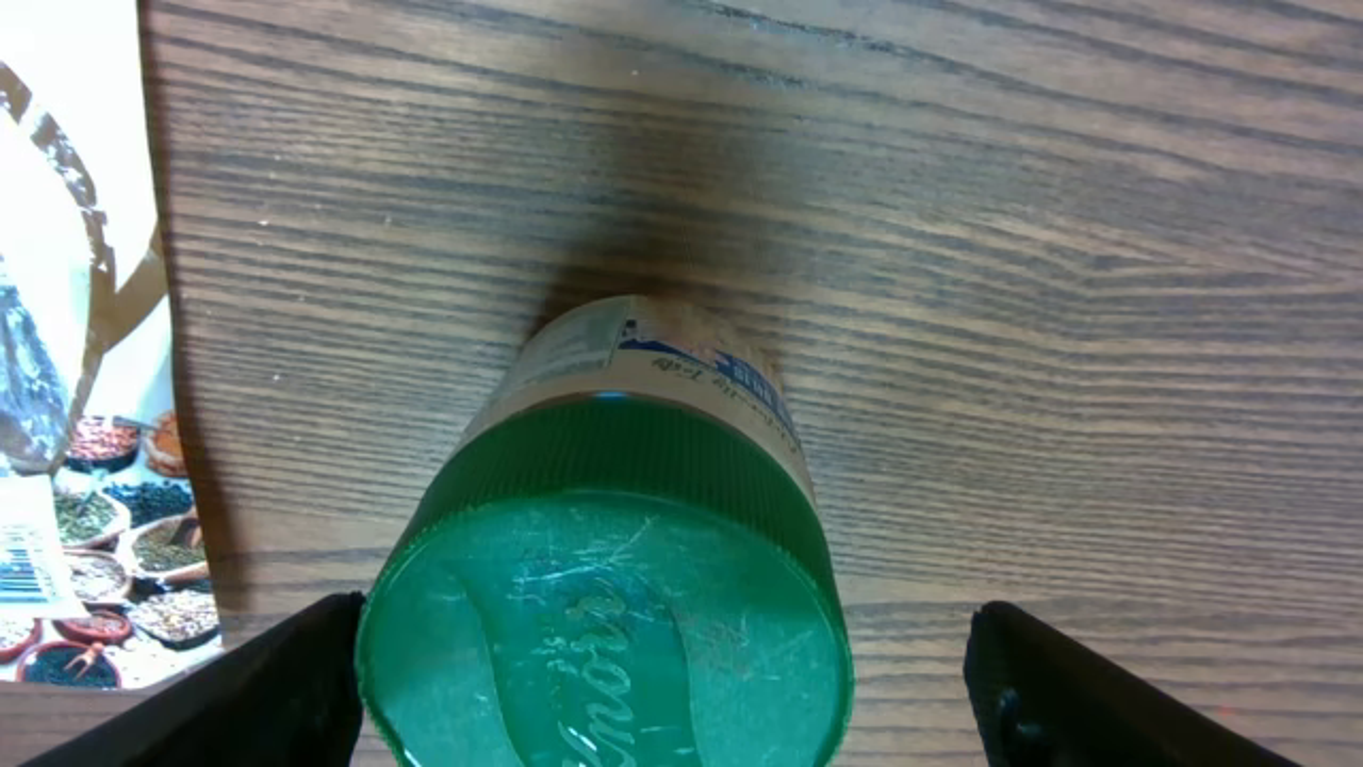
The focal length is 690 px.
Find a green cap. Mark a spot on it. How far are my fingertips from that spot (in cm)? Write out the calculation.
Where the fingertips would meet: at (674, 634), depth ≈ 9.5 cm
Green cap: at (603, 629), depth ≈ 8.1 cm
Forward = object depth - fingertip depth = 8.1 - 9.5 = -1.4 cm
Right of the fingertips ≈ -0.8 cm
Down from the fingertips ≈ -0.6 cm
Distance = √(forward² + right² + down²) = √((-1.4)² + (-0.8)² + (-0.6)²) = 1.7 cm
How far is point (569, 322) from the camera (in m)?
0.135
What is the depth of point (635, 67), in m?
0.139
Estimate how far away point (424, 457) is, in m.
0.173
